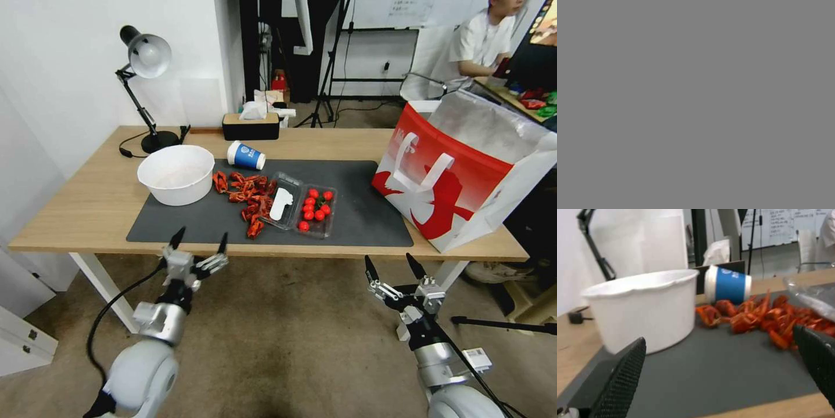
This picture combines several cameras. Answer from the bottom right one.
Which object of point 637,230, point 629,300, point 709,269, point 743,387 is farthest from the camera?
point 637,230

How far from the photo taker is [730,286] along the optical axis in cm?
48.6

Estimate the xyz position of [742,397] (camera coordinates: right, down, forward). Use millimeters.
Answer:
(54, 73, 201)

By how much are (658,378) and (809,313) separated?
271 millimetres

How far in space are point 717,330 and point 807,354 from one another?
0.268 m

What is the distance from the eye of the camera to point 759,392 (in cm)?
20.2

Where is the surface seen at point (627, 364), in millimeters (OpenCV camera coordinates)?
(-36, 20, 95)

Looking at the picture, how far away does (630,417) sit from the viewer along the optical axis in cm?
20.1

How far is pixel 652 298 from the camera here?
288mm

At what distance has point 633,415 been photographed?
0.203 meters

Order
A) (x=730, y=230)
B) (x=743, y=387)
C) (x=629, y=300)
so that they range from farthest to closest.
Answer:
(x=730, y=230), (x=629, y=300), (x=743, y=387)

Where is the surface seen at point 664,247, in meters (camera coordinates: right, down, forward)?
(-0.130, -0.205, 0.744)

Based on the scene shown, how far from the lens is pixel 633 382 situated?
10.1cm

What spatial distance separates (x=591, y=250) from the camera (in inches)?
26.13

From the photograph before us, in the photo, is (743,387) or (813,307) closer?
(743,387)

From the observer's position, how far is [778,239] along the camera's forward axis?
8.128ft

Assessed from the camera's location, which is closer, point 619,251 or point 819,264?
point 619,251

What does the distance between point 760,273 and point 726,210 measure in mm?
1604

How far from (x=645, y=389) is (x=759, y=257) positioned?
2739 mm

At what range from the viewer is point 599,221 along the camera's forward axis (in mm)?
727

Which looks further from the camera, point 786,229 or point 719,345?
point 786,229

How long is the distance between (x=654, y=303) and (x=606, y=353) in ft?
0.463

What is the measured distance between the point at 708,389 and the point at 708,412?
1.24 inches
